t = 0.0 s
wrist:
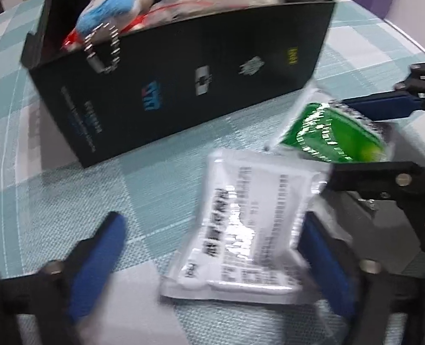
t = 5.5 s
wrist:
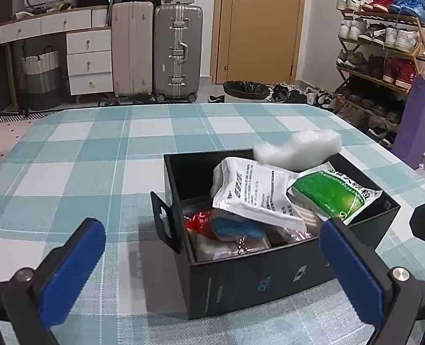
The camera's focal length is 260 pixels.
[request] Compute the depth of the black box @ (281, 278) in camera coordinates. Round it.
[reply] 6 inches
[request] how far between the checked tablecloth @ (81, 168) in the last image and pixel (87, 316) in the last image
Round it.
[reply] 8 inches
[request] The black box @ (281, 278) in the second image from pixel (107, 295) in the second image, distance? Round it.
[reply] 5 inches
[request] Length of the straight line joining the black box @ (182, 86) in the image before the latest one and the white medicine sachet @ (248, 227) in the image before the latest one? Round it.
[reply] 3 inches
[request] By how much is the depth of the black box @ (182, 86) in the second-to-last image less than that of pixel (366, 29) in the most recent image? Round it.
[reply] 44 inches
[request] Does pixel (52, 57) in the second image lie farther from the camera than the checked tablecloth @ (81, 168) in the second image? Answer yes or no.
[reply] yes
